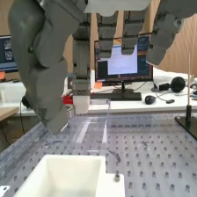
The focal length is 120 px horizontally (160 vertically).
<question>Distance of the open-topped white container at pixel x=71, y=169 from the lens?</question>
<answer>approx. 8 inches</answer>
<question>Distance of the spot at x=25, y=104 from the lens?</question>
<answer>approx. 35 inches</answer>
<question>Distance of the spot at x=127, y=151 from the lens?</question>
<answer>approx. 12 inches</answer>
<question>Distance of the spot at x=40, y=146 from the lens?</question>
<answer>approx. 14 inches</answer>
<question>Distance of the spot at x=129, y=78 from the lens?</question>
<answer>approx. 43 inches</answer>
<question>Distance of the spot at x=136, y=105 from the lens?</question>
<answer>approx. 32 inches</answer>
